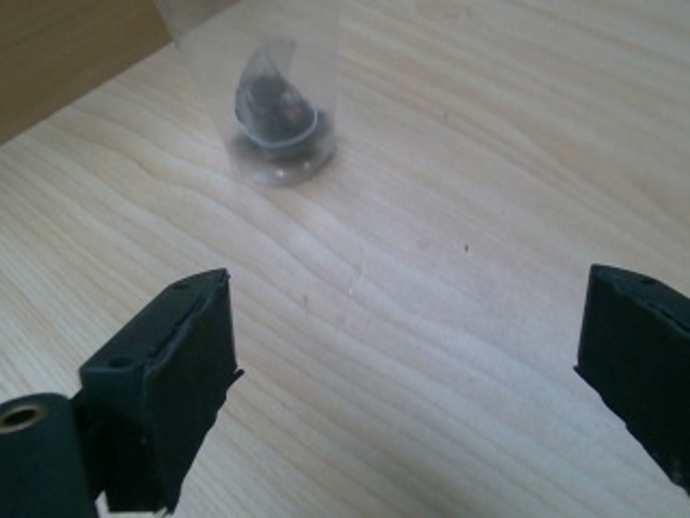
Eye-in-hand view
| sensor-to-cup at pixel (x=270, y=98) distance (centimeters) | 18.1 |
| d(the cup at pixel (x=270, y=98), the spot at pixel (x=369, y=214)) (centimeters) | 6.1 |
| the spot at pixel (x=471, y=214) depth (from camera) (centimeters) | 19.7 |
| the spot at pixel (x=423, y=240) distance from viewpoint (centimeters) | 19.1 |
